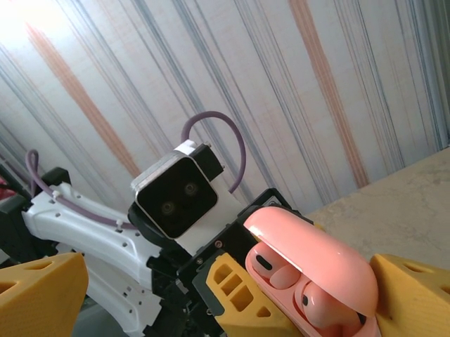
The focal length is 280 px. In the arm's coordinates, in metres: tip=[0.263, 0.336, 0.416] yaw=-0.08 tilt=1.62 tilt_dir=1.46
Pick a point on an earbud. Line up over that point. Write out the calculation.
Earbud: at (269, 265)
Where the gripper would land: (268, 333)
Gap right in the image ≈ 0.010 m
Gap up in the image ≈ 0.016 m
Image right, in the arm's axes = (cos(yaw), sin(yaw)) = (cos(-0.08), sin(-0.08)) = (0.997, -0.080)
Image up, in the arm's axes = (-sin(yaw), cos(yaw)) = (0.080, 0.997)
Move = gap right × image right + gap up × image up = 0.010 × (0.997, -0.080) + 0.016 × (0.080, 0.997) = (0.011, 0.015) m
New position = tip + move = (0.263, 0.336) + (0.011, 0.015) = (0.274, 0.351) m
Length of the move = √(0.011² + 0.015²) = 0.019 m
Lined up to begin with (within 0.02 m)? 0.019 < 0.02, so yes
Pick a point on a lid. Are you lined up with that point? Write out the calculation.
Lid: at (330, 263)
Where the gripper would land: (268, 333)
Gap right in the image ≈ 0.032 m
Gap up in the image ≈ -0.006 m (as if seen from straight overhead; perspective puts the point's pixel above the landing spot)
Image right, in the arm's axes = (cos(yaw), sin(yaw)) = (cos(-0.08), sin(-0.08)) = (0.997, -0.080)
Image up, in the arm's axes = (-sin(yaw), cos(yaw)) = (0.080, 0.997)
Move = gap right × image right + gap up × image up = 0.032 × (0.997, -0.080) + (-0.006) × (0.080, 0.997) = (0.031, -0.009) m
New position = tip + move = (0.263, 0.336) + (0.031, -0.009) = (0.294, 0.327) m
Length of the move = √(0.031² + (-0.009)²) = 0.032 m
Lined up (within 0.02 m)? 0.032 ≥ 0.02, so no
